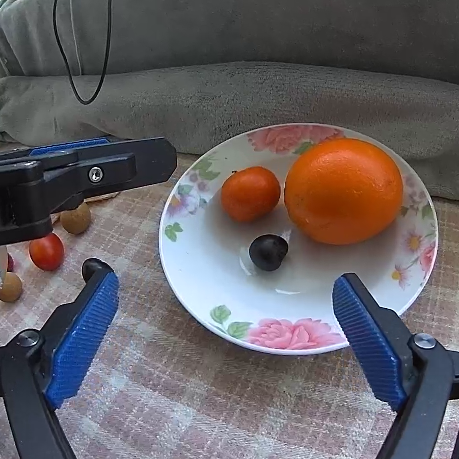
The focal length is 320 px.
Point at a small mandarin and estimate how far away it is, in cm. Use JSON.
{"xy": [250, 194], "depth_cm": 20.3}
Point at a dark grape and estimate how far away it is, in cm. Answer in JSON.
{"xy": [268, 253], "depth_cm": 18.8}
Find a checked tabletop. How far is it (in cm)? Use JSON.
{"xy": [222, 420], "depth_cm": 14.0}
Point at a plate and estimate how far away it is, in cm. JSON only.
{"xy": [274, 336], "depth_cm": 14.4}
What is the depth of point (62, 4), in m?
0.28
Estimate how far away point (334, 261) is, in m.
0.19
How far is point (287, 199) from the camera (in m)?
0.19
